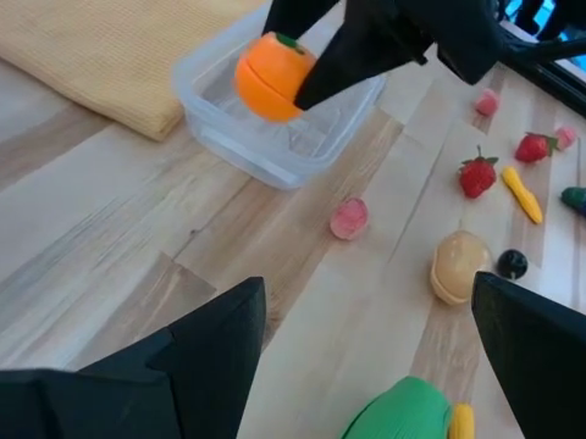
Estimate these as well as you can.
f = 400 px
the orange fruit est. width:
0.040 meters
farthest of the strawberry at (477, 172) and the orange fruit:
The strawberry
